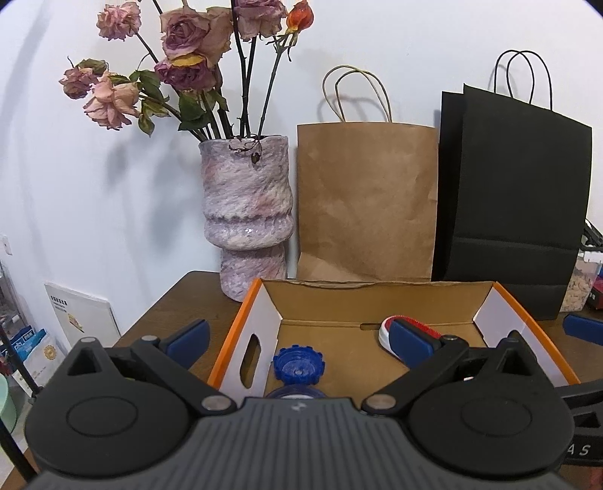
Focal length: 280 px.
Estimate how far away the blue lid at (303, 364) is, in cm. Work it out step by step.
Real size ≈ 5.3 cm
Edge pixels: (273, 364), (325, 364)
Size in pixels = 325 - 273 = 52 px
Distance = focal length · real size / size in pixels = 280 · 5.3 / 52 = 28.5 cm
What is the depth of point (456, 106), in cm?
29.5
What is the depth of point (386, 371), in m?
0.284
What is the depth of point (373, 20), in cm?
31.9
